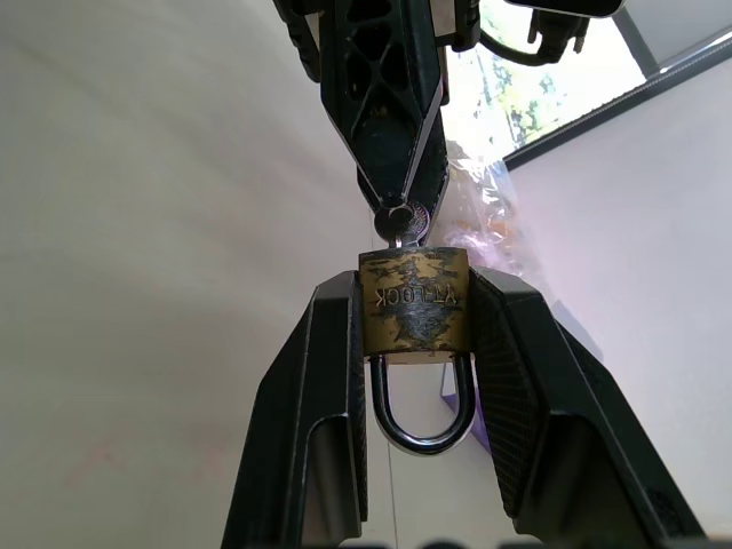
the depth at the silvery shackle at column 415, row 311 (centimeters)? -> 9.2 cm
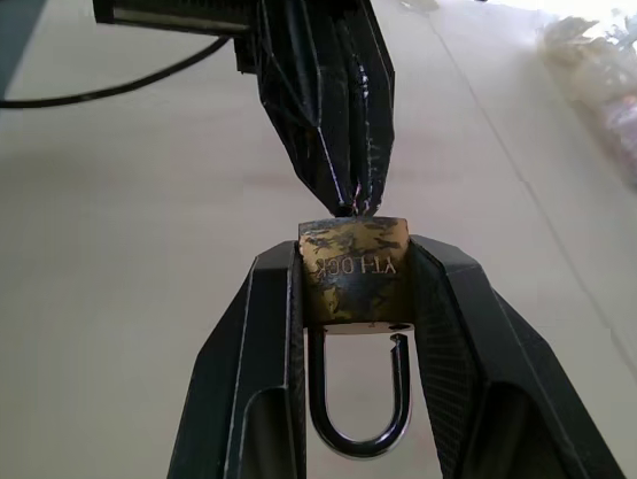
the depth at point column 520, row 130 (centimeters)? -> 41.0 cm
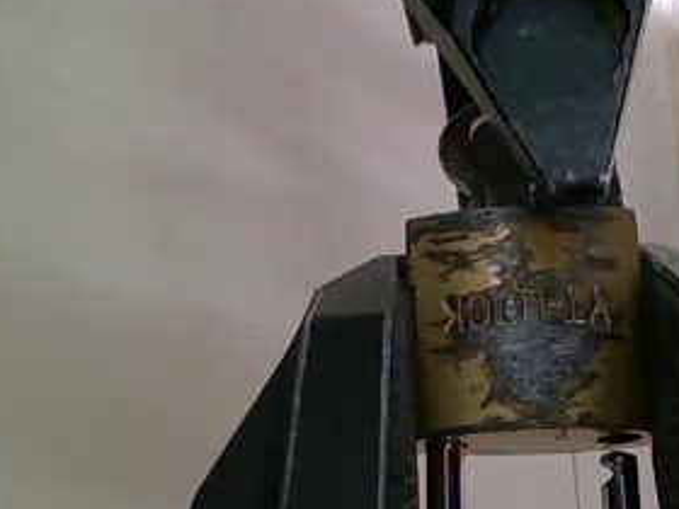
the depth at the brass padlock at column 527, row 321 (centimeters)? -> 9.2 cm
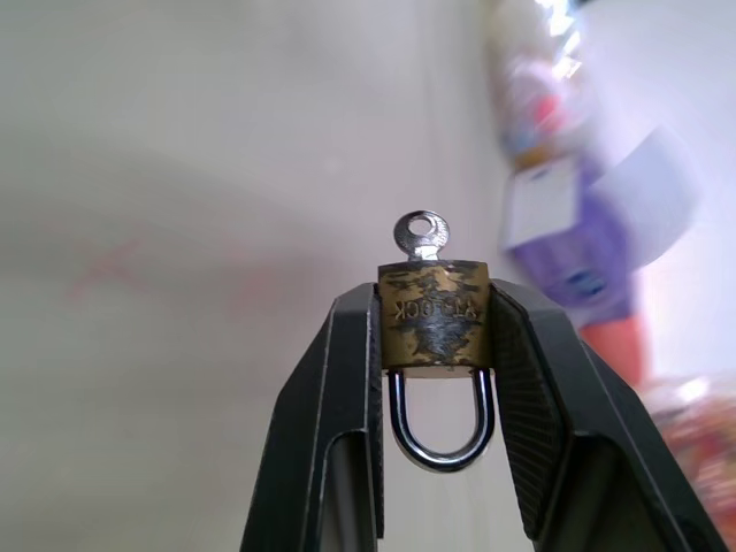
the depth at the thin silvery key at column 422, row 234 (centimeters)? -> 10.1 cm
